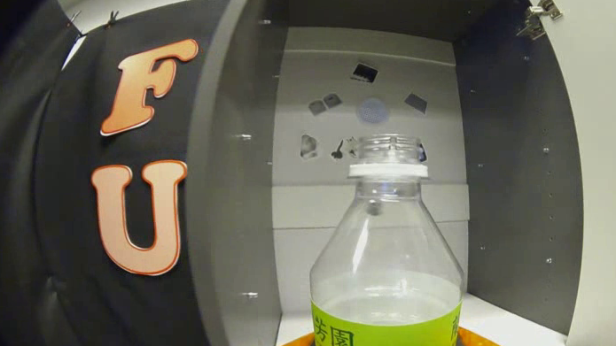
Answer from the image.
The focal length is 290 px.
**depth check: the cabinet located at (234,190) vs the bottle located at (385,342), which is farther
Tell me briefly.**
Probably the cabinet.

**How far off is the point at (366,58) from whoever took this picture? In meters, please. Tell me briefly.**
Approximately 0.537 metres.

**How far back is the point at (563,46) relative to the point at (385,305), as seen by the camera? In meters, please. Answer in a sentence.**
The point at (563,46) is farther by 0.126 metres.

